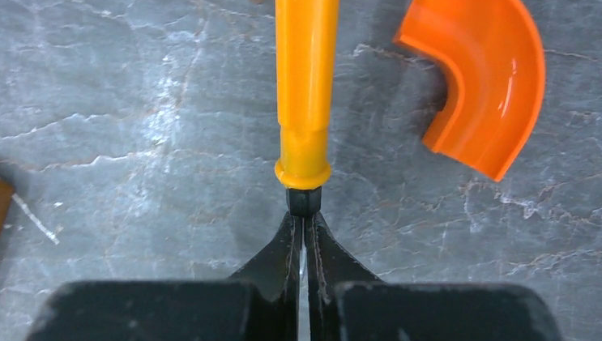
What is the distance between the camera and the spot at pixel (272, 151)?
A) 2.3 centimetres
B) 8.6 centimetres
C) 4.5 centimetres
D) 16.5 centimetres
D
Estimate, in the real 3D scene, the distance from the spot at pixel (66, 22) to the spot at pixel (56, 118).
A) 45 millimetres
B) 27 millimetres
A
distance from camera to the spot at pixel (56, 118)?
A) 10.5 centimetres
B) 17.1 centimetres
B
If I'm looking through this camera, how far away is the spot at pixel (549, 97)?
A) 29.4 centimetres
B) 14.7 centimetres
B
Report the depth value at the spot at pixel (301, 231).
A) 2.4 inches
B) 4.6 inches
B
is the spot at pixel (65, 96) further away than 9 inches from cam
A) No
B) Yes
A
